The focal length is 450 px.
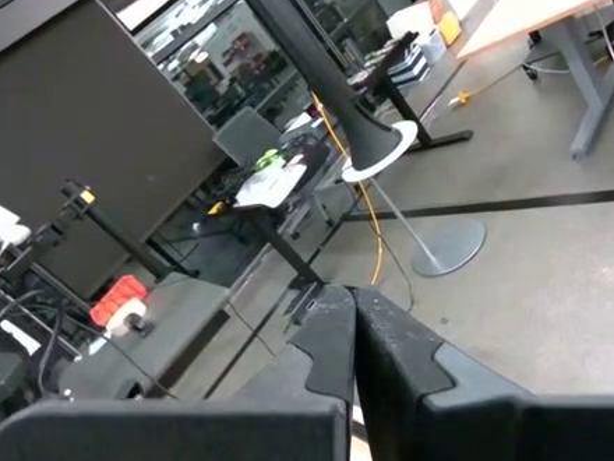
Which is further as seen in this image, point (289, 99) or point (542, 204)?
point (289, 99)

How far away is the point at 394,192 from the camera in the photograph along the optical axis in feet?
10.257

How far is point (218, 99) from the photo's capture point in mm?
3732

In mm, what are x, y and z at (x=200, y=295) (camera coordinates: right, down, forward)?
(-262, 159, 1112)

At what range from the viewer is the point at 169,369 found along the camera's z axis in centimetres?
95.4

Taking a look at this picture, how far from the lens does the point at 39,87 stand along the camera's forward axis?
2.961 m

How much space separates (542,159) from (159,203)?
2533 millimetres

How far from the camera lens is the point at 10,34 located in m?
2.856

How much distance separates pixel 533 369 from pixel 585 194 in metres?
0.863

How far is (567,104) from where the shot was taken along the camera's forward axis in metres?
2.491

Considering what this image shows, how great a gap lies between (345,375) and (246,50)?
4.145m

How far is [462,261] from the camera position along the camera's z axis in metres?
2.112

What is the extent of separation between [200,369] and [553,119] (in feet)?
8.691

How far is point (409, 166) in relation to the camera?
3250 millimetres

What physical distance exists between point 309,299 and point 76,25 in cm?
245.5

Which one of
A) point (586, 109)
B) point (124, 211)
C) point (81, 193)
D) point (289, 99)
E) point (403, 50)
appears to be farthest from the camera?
point (289, 99)

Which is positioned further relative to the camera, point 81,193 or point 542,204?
point 542,204

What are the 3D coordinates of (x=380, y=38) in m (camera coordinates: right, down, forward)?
(0.810, -2.122, 4.948)

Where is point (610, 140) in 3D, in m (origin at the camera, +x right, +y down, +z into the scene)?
(1.400, -0.415, 2.049)

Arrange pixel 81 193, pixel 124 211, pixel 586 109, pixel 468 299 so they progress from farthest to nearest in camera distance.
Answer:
pixel 124 211, pixel 586 109, pixel 468 299, pixel 81 193

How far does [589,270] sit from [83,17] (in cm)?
339.1

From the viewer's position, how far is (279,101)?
4.003 metres

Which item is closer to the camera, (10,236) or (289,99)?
(10,236)
